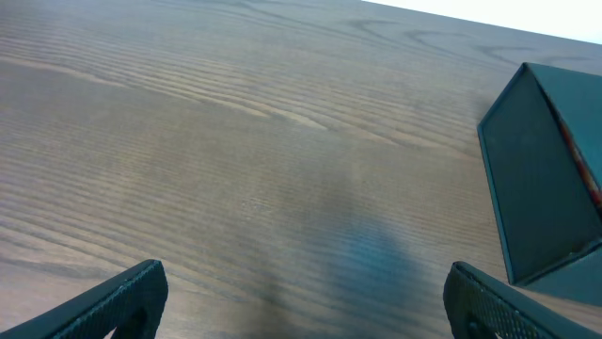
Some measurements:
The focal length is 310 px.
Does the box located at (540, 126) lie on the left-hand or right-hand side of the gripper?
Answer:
right
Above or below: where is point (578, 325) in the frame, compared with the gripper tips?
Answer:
below
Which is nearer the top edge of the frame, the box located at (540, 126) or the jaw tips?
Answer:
the box located at (540, 126)
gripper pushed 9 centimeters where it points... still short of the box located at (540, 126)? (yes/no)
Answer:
yes
